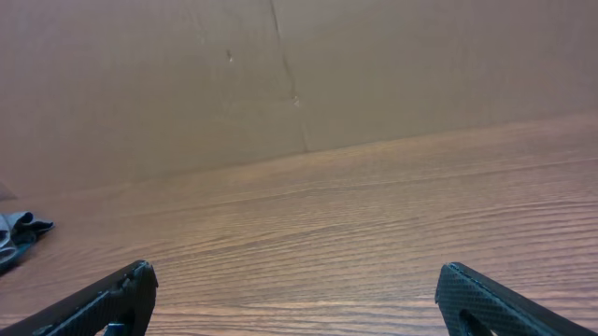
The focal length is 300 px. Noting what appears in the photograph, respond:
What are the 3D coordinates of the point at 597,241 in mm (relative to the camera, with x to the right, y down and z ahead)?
(293, 72, 292)

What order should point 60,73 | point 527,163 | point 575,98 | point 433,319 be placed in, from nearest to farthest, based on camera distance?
1. point 433,319
2. point 527,163
3. point 575,98
4. point 60,73

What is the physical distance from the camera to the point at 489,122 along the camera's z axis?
0.569 m

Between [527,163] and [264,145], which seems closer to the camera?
[527,163]

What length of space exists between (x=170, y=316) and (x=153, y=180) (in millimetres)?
455

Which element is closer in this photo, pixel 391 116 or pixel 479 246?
pixel 479 246

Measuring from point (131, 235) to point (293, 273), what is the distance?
1.058 feet

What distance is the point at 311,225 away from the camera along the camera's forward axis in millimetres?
422

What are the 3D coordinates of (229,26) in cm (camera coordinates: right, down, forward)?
(-12.1, -25.3, 54.4)

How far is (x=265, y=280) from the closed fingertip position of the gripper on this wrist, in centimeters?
27.3

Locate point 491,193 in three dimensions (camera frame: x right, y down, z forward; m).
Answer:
(0.255, 0.035, 0.393)

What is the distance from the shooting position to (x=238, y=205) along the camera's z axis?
519 mm

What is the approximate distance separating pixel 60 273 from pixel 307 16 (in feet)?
1.878

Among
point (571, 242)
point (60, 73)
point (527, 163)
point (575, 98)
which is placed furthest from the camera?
point (60, 73)

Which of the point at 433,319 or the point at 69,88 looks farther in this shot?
the point at 69,88

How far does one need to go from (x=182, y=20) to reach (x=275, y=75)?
0.192 m

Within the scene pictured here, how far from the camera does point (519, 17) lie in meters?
0.482

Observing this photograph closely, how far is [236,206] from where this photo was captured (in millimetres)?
516

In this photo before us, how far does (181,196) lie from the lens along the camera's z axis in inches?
23.68

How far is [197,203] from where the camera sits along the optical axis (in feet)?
1.829

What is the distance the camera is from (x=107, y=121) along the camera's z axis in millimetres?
674

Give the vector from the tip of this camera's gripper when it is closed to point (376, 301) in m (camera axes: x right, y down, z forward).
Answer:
(0.077, 0.095, 0.195)

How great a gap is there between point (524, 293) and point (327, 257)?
0.622 feet

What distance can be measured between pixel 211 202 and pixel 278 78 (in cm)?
26.4

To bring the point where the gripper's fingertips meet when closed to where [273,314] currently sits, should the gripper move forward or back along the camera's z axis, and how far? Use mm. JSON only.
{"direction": "forward", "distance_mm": 210}

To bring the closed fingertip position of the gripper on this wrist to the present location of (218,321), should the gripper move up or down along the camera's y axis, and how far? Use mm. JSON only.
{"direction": "down", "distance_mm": 126}

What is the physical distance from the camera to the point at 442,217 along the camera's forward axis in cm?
37.3
